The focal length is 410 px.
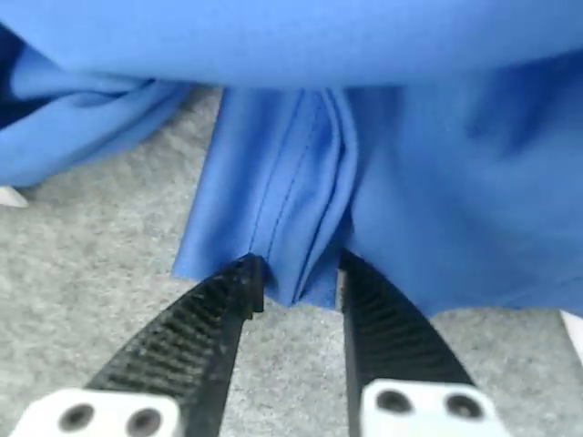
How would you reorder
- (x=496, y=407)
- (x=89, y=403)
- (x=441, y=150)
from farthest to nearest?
1. (x=496, y=407)
2. (x=441, y=150)
3. (x=89, y=403)

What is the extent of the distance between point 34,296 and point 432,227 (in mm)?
123

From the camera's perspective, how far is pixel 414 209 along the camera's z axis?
0.371 ft

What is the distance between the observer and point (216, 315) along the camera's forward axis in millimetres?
99

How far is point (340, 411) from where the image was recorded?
0.138 m

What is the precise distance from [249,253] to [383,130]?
2.04 inches

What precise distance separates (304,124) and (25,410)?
5.49 inches

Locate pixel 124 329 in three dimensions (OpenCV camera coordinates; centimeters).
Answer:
(-5.1, 3.7, 13.2)

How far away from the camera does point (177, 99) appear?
10.1 cm

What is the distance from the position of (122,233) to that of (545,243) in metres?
0.117

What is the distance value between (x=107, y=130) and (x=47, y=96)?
20 millimetres

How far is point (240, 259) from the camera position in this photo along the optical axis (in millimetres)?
121

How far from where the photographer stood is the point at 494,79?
0.324 ft

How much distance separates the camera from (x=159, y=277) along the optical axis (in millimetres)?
126

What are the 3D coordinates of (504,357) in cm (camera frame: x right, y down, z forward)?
(6.6, 4.4, 12.6)

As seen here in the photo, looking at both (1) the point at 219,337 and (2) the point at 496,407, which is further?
(2) the point at 496,407

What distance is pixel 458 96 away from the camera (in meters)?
0.101

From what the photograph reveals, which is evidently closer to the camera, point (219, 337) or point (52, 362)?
point (219, 337)

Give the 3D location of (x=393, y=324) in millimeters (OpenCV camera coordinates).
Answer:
(25, 26, 96)

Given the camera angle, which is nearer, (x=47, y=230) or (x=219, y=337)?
(x=219, y=337)

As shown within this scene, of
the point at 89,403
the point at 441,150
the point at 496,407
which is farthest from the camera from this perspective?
the point at 496,407

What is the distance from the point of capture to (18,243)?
0.125 m
